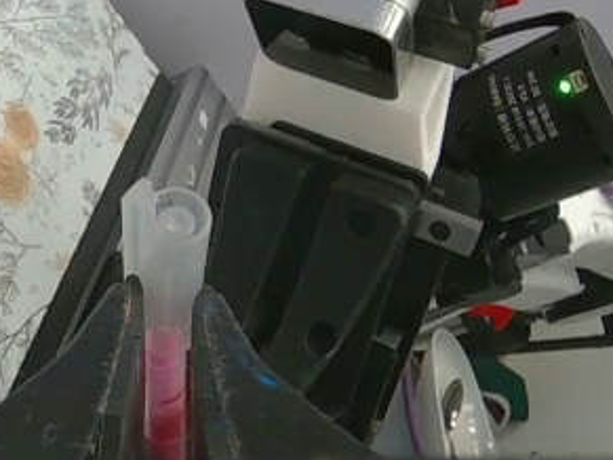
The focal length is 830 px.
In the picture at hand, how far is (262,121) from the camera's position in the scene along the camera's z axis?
254mm

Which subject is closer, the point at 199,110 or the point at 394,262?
the point at 394,262

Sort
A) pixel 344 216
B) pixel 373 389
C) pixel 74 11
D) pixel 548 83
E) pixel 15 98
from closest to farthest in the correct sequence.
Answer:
pixel 344 216 < pixel 373 389 < pixel 548 83 < pixel 15 98 < pixel 74 11

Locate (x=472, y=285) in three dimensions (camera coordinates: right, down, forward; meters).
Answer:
(0.070, 0.024, 0.373)

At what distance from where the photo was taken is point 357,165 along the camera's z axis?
0.24 m

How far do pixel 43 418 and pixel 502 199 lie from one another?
0.802 ft

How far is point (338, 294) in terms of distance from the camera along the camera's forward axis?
8.99 inches

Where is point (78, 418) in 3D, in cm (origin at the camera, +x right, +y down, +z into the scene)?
(-2.4, 2.0, 8.4)

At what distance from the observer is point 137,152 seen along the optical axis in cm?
58.6

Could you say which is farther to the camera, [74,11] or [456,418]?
[456,418]

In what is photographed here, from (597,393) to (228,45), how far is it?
244.0 centimetres

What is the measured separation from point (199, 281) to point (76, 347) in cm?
4.2

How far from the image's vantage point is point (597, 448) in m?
2.68

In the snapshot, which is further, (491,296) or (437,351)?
(437,351)

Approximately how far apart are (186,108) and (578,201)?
0.34m

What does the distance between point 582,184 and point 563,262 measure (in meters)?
0.25

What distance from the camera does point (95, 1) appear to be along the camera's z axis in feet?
1.98

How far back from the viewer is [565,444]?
2.74 metres

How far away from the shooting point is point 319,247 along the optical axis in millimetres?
229

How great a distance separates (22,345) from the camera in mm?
409

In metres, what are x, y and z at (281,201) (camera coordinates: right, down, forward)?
(-0.007, -0.008, 0.232)

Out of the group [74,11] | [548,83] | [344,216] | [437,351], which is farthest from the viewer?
[437,351]

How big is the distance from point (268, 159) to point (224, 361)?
134 millimetres
